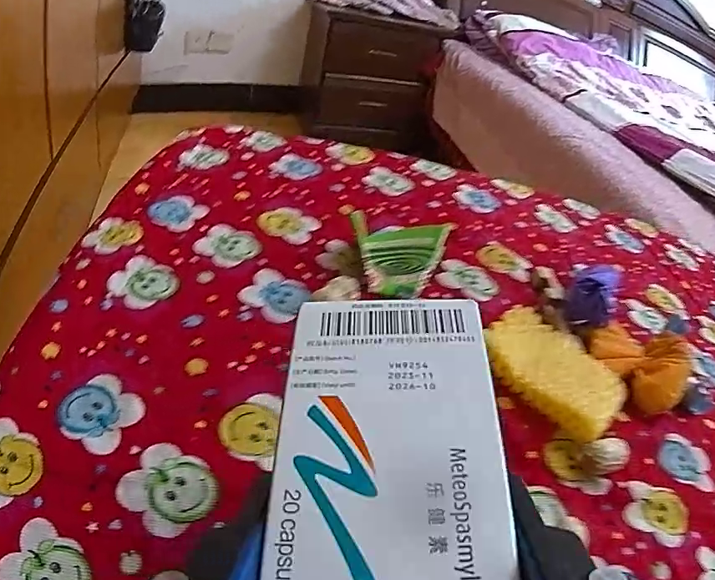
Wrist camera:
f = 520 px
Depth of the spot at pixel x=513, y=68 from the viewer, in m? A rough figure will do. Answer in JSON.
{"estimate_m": 1.52}
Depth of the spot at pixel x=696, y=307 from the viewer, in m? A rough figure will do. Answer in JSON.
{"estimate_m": 0.36}
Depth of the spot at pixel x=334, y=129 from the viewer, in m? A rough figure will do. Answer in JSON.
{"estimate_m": 1.77}
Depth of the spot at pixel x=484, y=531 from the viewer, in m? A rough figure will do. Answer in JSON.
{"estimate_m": 0.09}
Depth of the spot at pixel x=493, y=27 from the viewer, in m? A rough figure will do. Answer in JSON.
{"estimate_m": 1.58}
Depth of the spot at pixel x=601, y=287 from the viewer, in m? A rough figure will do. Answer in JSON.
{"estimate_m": 0.28}
